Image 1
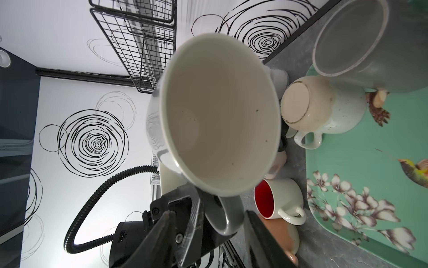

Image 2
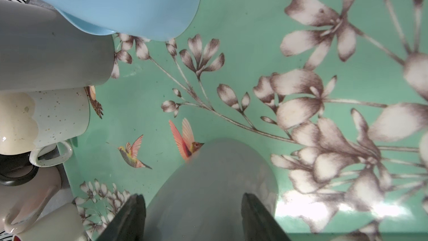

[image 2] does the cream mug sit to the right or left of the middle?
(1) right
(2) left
2
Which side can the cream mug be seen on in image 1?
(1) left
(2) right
2
